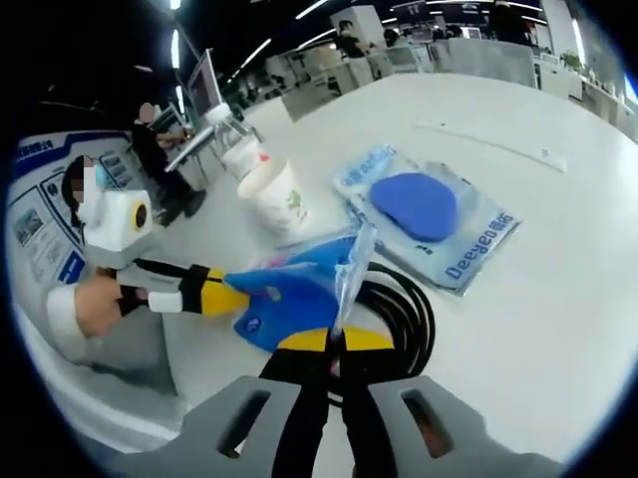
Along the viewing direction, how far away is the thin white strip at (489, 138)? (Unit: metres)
0.248
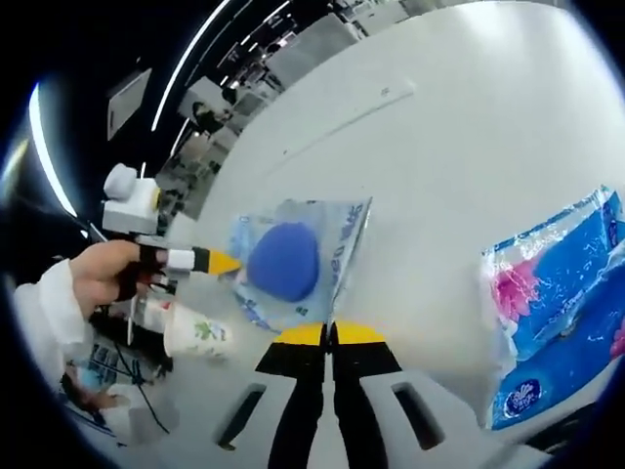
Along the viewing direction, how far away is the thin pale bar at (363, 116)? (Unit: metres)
0.245
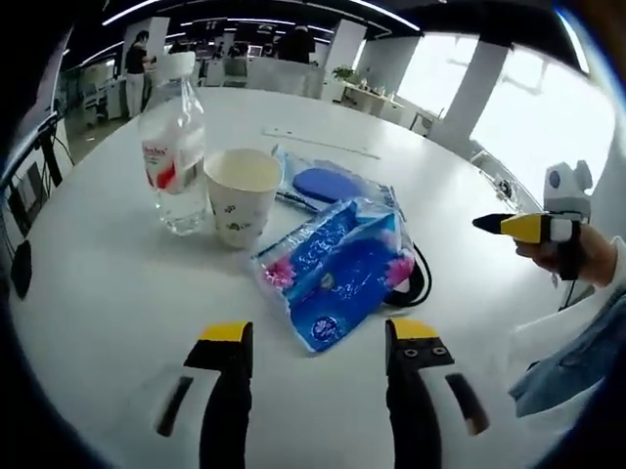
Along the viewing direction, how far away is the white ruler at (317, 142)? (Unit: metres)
0.441
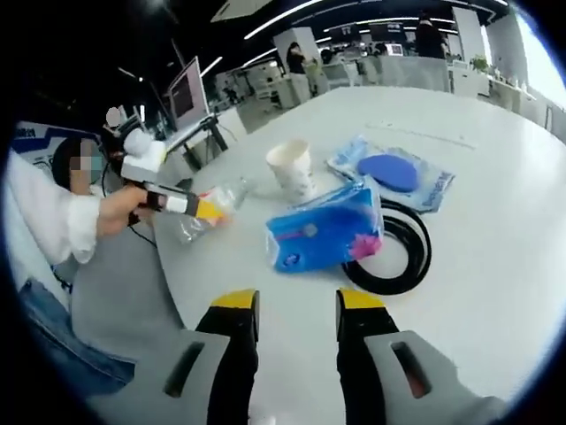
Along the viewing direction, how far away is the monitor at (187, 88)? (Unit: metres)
0.539
